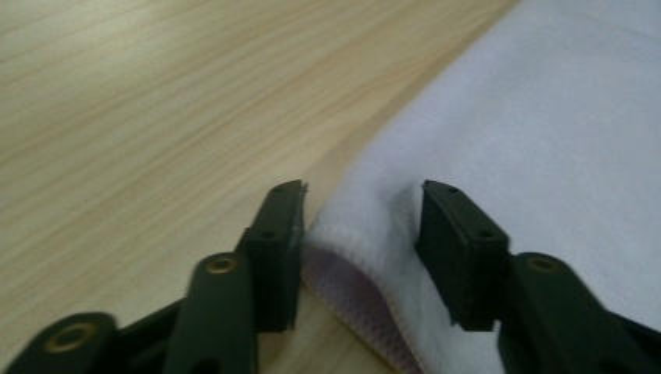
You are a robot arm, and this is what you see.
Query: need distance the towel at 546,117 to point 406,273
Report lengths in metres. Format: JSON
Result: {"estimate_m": 0.128}
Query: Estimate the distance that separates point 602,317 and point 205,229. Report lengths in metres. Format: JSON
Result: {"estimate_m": 0.099}
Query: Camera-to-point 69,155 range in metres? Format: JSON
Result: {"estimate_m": 0.108}
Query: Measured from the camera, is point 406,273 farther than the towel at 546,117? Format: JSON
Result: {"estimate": false}
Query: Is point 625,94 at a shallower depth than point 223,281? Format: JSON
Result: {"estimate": false}
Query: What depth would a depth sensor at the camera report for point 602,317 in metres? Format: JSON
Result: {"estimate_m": 0.054}
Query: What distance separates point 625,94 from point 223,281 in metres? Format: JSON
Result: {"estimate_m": 0.235}
